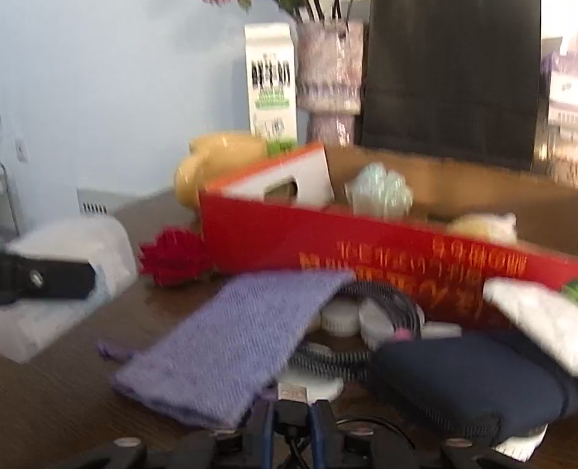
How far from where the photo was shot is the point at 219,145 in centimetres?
56.4

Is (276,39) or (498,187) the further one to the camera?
(276,39)

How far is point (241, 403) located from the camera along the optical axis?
0.198 meters

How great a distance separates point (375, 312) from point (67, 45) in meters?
1.310

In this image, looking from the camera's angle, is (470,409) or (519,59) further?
(519,59)

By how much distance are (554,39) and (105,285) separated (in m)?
0.701

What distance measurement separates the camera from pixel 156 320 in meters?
0.304

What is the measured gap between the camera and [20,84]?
4.448ft

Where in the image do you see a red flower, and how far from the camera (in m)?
(173, 263), 0.342 m

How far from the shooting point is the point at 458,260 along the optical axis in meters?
0.260

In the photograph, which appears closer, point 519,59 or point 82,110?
point 519,59

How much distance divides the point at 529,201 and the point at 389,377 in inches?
13.73

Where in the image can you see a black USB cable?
[292,407]

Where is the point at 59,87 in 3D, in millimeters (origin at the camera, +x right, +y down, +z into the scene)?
(-710, -488, 1229)

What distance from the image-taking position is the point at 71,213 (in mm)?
1393

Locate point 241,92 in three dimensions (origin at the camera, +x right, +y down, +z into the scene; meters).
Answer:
(-0.098, -0.299, 0.905)

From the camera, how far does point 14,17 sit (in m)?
1.270

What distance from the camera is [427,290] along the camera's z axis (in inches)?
10.96

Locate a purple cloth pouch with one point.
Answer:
(230,341)

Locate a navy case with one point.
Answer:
[465,383]

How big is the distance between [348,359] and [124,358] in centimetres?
13.9
